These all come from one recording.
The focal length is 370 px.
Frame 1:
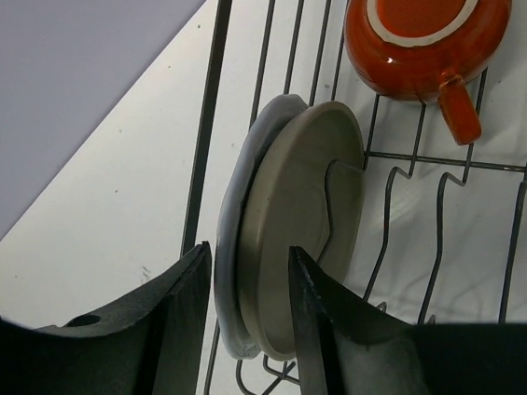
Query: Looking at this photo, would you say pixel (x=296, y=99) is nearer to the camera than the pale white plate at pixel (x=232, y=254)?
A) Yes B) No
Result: B)
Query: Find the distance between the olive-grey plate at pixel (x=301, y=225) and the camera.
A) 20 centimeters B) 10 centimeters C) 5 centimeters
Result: A)
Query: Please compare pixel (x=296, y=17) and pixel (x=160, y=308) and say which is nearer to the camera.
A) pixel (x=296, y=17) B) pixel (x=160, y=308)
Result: B)
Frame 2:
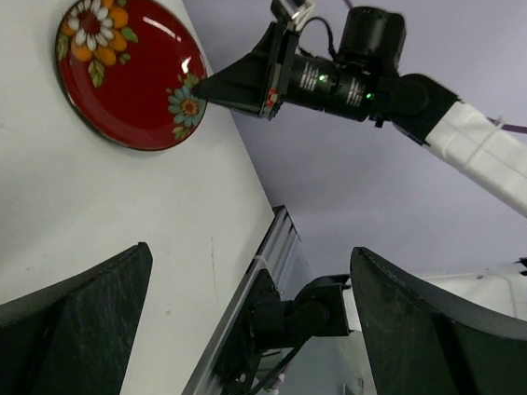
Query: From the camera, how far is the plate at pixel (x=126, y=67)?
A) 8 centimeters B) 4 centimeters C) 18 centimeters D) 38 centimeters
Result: D)
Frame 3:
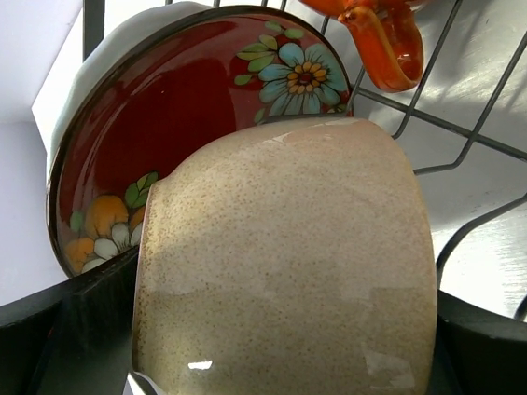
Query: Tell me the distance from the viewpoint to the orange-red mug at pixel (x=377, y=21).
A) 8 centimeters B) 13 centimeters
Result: B)
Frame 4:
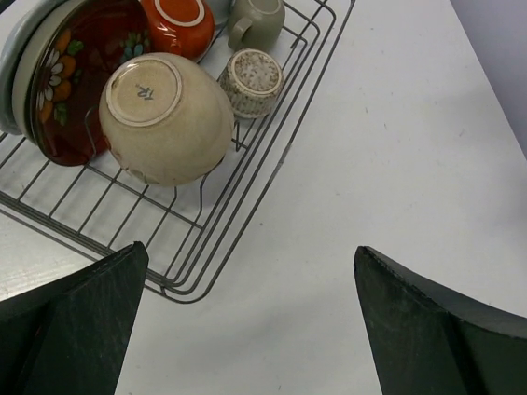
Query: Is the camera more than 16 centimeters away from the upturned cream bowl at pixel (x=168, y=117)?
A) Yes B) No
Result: A)
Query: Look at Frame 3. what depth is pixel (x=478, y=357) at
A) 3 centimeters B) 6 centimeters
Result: B)
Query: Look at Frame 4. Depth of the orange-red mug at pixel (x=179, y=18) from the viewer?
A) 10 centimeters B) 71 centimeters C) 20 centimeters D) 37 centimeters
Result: D)
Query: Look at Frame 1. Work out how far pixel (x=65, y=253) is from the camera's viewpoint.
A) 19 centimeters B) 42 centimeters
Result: B)
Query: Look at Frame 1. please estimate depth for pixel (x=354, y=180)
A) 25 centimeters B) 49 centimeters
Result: A)
